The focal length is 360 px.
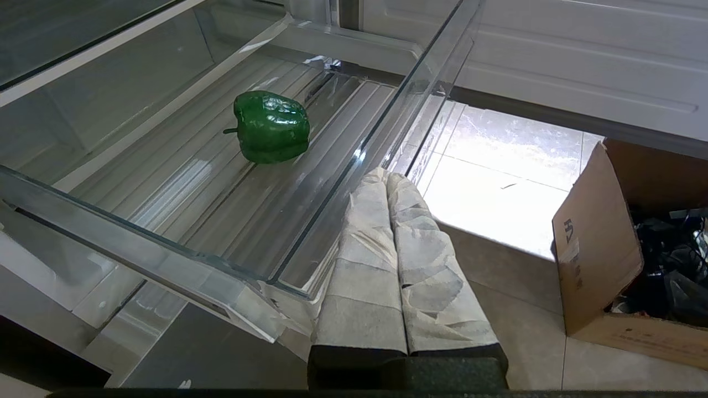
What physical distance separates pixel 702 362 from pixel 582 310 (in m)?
0.35

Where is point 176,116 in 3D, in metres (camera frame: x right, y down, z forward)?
(-0.229, -0.110, 0.489)

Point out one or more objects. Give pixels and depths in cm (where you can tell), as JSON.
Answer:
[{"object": "pulled-out clear fridge drawer", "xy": [354, 166]}, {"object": "glossy green bell pepper", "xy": [271, 127], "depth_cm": 39.1}]

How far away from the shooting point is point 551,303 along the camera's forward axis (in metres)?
1.22

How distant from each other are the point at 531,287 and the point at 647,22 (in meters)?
1.01

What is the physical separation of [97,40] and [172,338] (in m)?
0.29

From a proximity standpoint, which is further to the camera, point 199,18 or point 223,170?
point 199,18

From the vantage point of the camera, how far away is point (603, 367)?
108.2 cm

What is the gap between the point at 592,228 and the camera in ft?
3.71

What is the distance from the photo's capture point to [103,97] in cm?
44.0

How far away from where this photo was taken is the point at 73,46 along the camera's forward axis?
314 mm

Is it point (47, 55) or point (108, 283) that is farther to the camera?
point (108, 283)

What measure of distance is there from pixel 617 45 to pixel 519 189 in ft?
3.86

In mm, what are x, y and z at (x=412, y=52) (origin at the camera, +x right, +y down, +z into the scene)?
(98, -224, 558)

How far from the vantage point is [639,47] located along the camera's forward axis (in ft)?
1.47

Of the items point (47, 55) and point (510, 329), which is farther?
point (510, 329)

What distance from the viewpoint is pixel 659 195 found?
1.16m

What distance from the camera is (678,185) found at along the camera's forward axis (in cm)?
111.4
